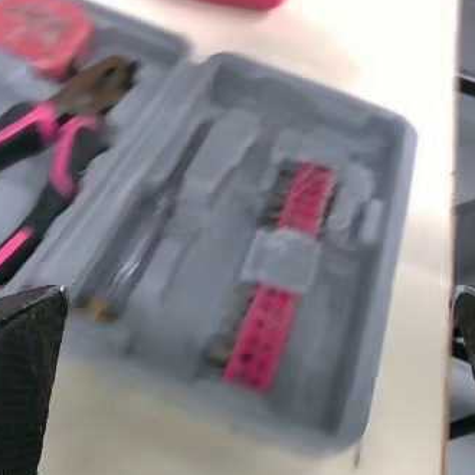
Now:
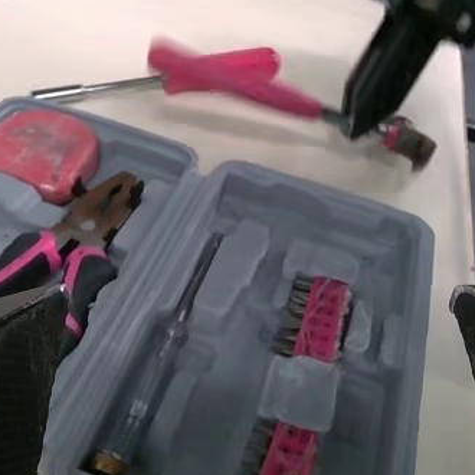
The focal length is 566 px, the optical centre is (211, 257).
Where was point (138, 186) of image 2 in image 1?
[132, 68]
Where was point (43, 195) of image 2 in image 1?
[38, 71]
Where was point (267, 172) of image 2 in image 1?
[259, 65]
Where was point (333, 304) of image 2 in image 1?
[317, 187]
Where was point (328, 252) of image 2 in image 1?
[315, 142]
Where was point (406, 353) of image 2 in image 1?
[383, 234]
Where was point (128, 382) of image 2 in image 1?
[119, 242]
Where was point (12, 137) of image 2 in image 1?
[7, 13]
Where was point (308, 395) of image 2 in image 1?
[289, 262]
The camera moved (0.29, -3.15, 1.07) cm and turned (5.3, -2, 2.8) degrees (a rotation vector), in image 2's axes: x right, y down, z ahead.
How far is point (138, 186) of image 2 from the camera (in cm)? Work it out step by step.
In image 1: (132, 68)
Lens distortion: small
Without the rotation = (132, 68) rotated by (-5.3, 2, -2.8) degrees = (146, 129)
Disparity in y = 129 - 186 = -57 px
Pixels from centre = 129 - 257 = -128 px
Depth = (focal length × move down - pixels from centre × move ahead) / disparity = (566 × (-3.15) - (-128) × 1.07) / (-57) = (-1782.9 - (-136.96)) / (-57) = -1645.94 / (-57) = 28.9 cm
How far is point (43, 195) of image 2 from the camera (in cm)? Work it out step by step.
In image 1: (38, 71)
Lens distortion: small
Without the rotation = (38, 71) rotated by (-5.3, 2, -2.8) degrees = (56, 137)
Disparity in y = 137 - 195 = -58 px
Pixels from centre = 137 - 257 = -120 px
Depth = (focal length × move down - pixels from centre × move ahead) / disparity = (566 × (-3.15) - (-120) × 1.07) / (-58) = (-1782.9 - (-128.4)) / (-58) = -1654.5 / (-58) = 28.5 cm
